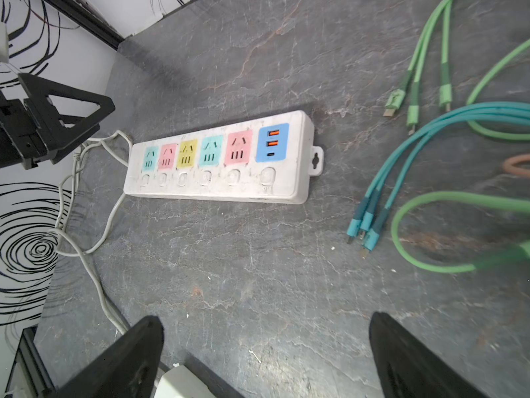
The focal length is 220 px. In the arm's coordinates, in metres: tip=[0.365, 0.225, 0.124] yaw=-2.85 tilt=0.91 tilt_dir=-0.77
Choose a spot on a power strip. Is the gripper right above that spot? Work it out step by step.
Power strip: pixel (253, 161)
Where the gripper would land: (335, 296)
Error right in the picture ≈ -0.061 m
Error up in the picture ≈ 0.119 m
Picture right, in the arm's axes = (cos(yaw), sin(yaw)) = (cos(-2.85), sin(-2.85)) = (-0.958, -0.287)
Picture up, in the arm's axes = (-sin(yaw), cos(yaw)) = (0.287, -0.958)
Move = error right · picture right + error up · picture up = -0.061 · (-0.958, -0.287) + 0.119 · (0.287, -0.958) = (0.093, -0.096) m
Target = tip + move = (0.365, 0.225) + (0.093, -0.096) = (0.458, 0.129) m
Distance to move = √(0.093² + (-0.096)²) = 0.134 m
Lined up (within 0.02 m)? 0.134 ≥ 0.02, so no
